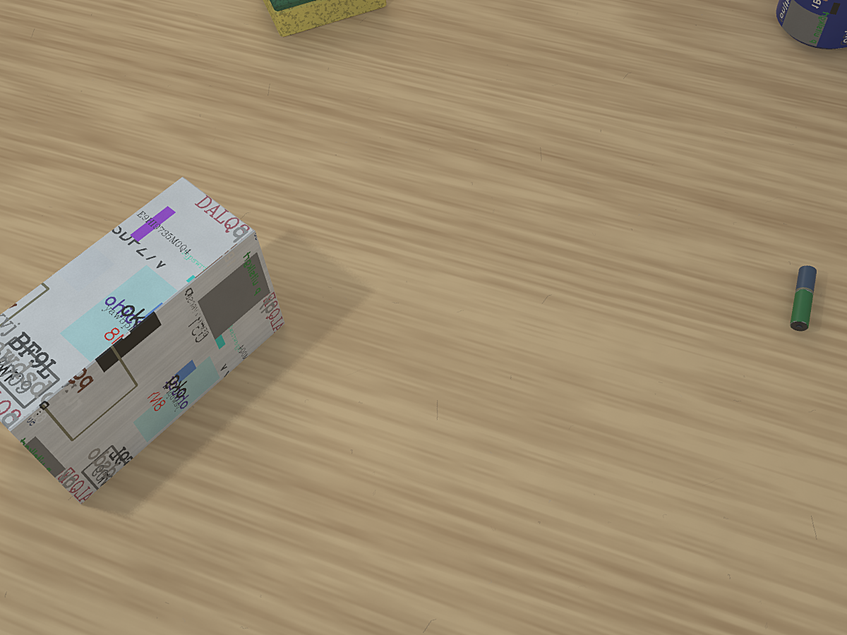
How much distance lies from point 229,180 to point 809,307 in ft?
1.291

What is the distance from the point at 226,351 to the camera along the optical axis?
0.534m

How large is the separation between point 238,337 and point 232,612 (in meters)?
0.157

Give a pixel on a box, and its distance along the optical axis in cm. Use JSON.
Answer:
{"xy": [133, 335], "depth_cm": 46.0}

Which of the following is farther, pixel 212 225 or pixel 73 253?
pixel 73 253

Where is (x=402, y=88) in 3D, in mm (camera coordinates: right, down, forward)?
(-16, -173, 680)

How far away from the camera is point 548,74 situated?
682 millimetres

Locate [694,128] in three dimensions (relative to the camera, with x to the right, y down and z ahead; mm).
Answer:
(193, -135, 645)

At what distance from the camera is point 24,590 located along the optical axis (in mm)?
483

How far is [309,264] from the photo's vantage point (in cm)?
59.3

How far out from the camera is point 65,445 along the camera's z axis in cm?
46.7

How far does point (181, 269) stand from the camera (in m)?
0.477

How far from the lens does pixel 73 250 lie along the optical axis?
0.609 metres

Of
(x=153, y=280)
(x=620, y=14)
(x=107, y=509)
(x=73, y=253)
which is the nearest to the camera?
(x=153, y=280)

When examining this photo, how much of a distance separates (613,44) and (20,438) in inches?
19.94

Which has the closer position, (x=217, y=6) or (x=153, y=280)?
(x=153, y=280)

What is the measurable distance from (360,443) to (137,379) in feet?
0.424

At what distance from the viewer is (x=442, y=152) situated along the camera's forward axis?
0.643 metres
